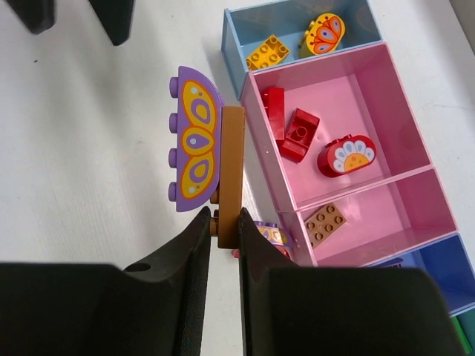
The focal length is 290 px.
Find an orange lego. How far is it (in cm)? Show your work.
Position in the image: (323, 222)
Opposite edges: (314, 214), (330, 234)
Size in pixels = sqrt((330 - 314)^2 + (234 - 214)^2) = 26 px
True size: about 3.1 cm
Distance = focal length * true size / size in pixels = 290 * 3.1 / 26 = 34.6 cm
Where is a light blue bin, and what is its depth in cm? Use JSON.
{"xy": [286, 18], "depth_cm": 35.0}
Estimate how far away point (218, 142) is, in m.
0.13
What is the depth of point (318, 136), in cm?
37.4
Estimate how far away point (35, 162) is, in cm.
33.1
